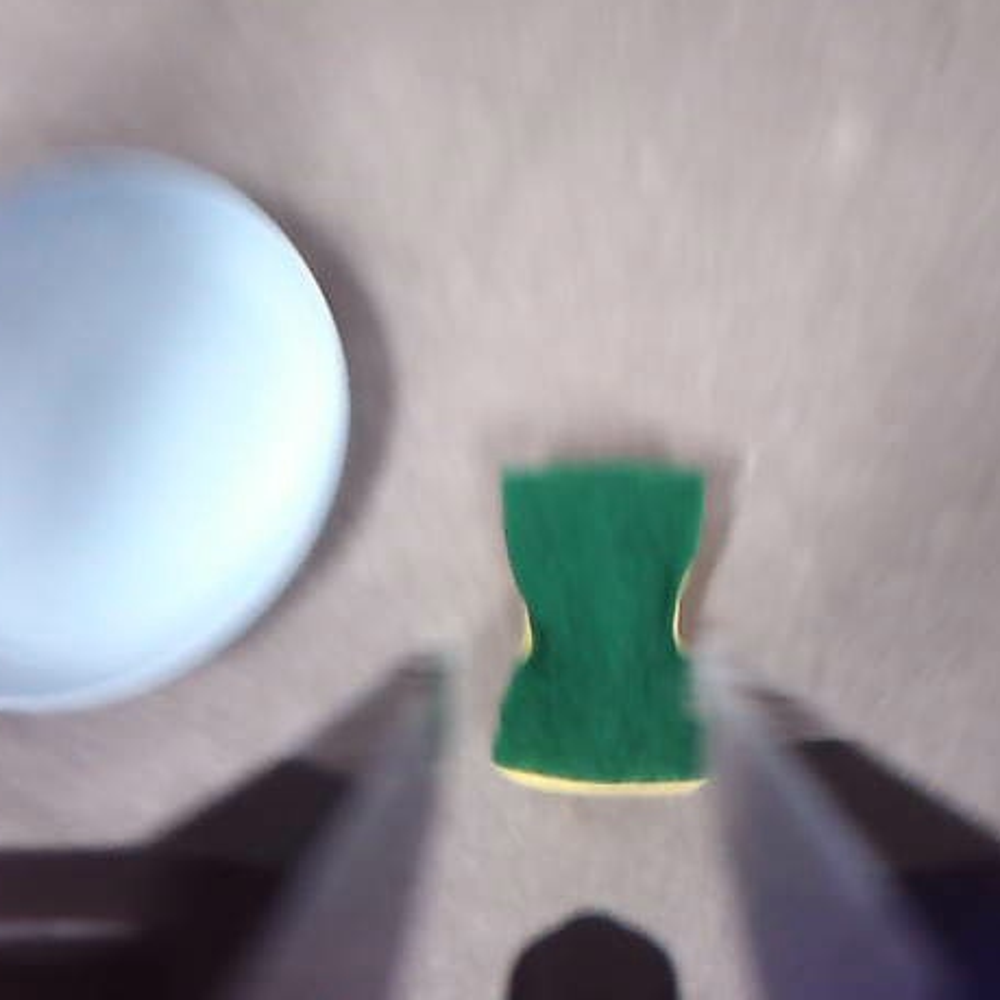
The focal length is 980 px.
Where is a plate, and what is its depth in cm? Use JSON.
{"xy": [83, 423], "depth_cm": 37.7}
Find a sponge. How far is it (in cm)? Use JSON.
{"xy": [600, 619], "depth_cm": 30.9}
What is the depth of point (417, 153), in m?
0.40
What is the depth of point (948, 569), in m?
0.34
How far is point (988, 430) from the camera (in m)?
0.35
